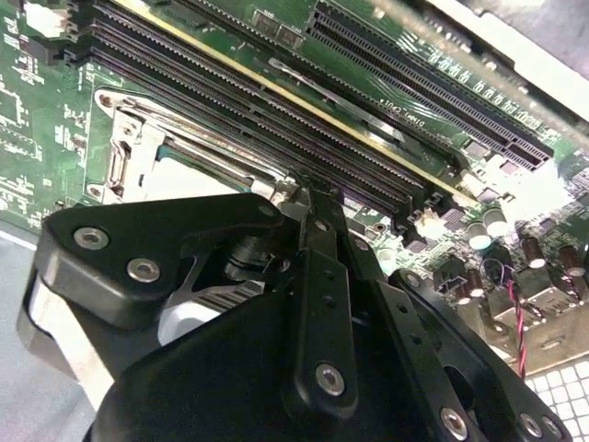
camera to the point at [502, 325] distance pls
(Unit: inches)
6.7 inches.
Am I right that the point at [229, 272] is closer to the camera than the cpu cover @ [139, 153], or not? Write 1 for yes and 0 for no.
1
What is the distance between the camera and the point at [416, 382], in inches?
2.7 inches.
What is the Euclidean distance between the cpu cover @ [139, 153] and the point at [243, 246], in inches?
3.0 inches.
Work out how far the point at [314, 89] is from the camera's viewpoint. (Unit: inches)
4.9 inches.
